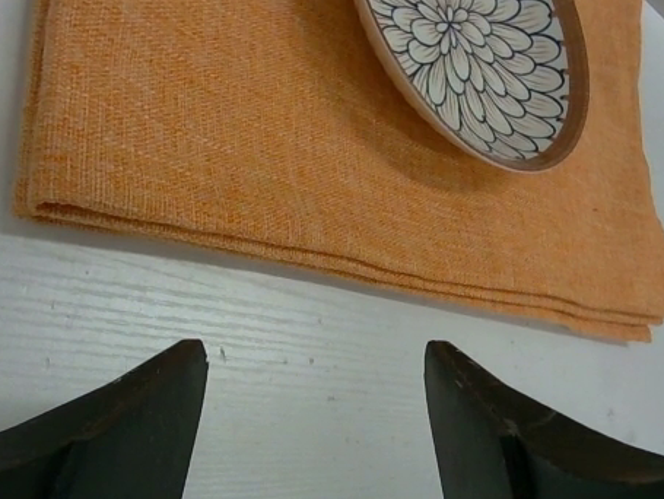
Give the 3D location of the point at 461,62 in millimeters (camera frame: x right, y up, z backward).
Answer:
(78, 112, -348)

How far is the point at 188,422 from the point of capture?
0.130 metres

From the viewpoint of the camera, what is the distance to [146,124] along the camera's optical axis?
214 mm

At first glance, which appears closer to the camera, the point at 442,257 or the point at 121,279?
the point at 121,279

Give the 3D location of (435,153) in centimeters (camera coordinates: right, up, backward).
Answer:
(5.9, 5.3, -32.5)

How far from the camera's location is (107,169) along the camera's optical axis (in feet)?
0.634

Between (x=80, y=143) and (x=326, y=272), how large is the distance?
0.113 metres

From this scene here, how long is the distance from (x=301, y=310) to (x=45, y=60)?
5.38 inches

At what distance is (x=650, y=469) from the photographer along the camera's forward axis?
0.064m

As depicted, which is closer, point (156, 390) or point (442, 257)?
point (156, 390)

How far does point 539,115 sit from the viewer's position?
36.6 centimetres

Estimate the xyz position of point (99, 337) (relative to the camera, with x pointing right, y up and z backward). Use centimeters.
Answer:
(-8.3, -3.2, -20.5)

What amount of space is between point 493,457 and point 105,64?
0.619ft

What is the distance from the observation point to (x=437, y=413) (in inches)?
5.12

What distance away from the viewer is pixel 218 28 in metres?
0.253

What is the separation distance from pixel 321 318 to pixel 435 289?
65 millimetres

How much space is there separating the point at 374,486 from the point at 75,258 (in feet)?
0.537

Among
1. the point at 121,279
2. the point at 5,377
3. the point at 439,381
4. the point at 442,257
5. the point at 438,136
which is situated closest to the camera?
the point at 439,381

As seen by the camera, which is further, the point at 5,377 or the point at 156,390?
the point at 5,377

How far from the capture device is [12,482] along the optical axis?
61 mm

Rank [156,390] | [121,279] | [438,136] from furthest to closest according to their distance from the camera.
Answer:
[438,136]
[121,279]
[156,390]

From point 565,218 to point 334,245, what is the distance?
20.2cm

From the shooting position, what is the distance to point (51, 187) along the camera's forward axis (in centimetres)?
18.0
